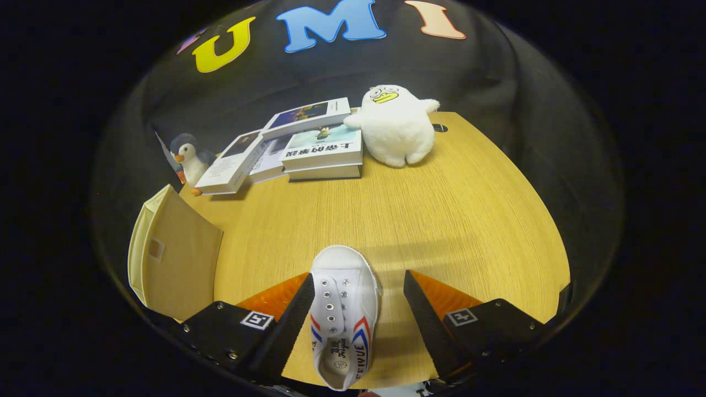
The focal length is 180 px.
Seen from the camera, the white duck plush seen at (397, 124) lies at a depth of 0.29 meters.
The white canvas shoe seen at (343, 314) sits 0.17 meters from the camera.
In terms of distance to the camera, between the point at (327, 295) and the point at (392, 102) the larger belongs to the point at (392, 102).
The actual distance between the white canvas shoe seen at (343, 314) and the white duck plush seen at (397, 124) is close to 0.34 meters.
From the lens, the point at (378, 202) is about 0.31 meters away.
